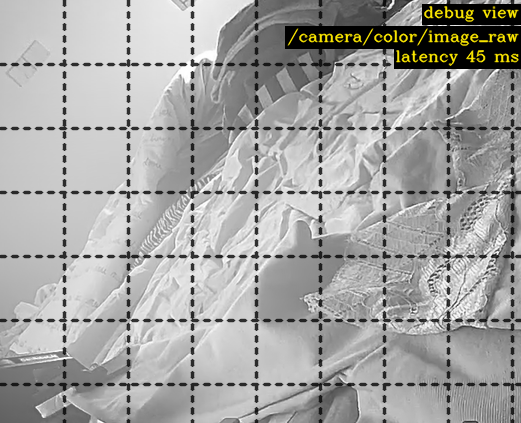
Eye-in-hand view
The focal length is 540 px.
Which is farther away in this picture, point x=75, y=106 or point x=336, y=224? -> Point x=75, y=106
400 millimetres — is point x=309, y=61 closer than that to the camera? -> No
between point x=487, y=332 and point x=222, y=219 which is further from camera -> Point x=222, y=219
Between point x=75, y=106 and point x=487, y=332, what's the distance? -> 2110 millimetres
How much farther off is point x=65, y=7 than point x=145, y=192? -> 879 millimetres
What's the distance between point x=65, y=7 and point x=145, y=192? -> 1307 millimetres
